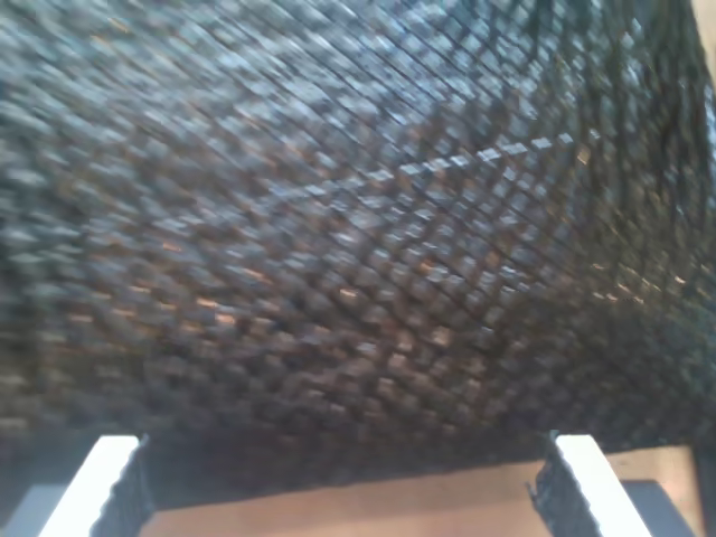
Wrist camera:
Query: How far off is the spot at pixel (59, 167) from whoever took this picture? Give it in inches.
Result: I'd estimate 9 inches.
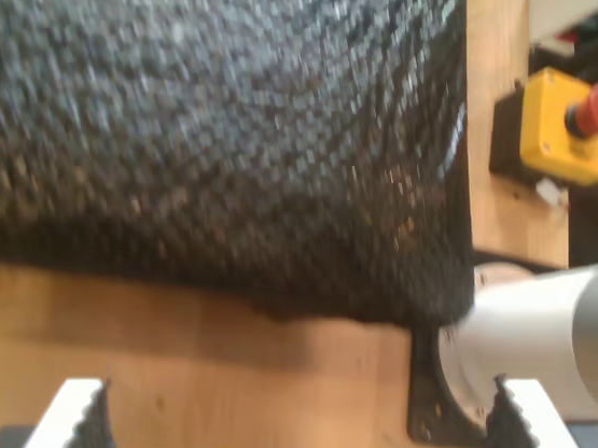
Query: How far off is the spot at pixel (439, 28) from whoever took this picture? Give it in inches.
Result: I'd estimate 17 inches.
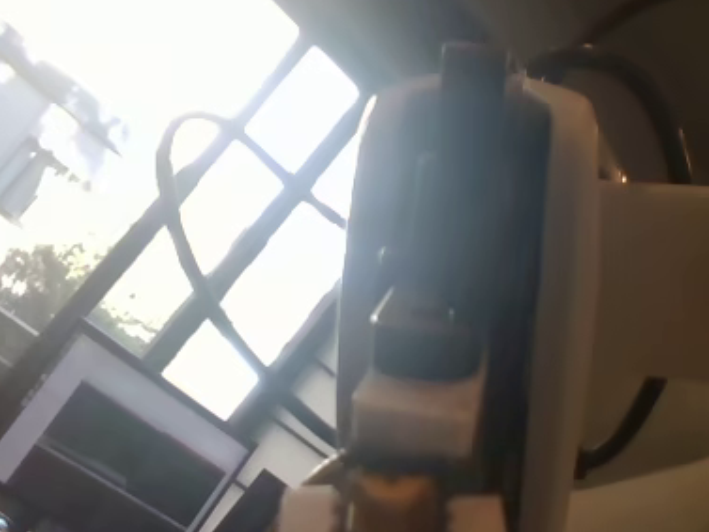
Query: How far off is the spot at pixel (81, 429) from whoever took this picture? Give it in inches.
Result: I'd estimate 87 inches.
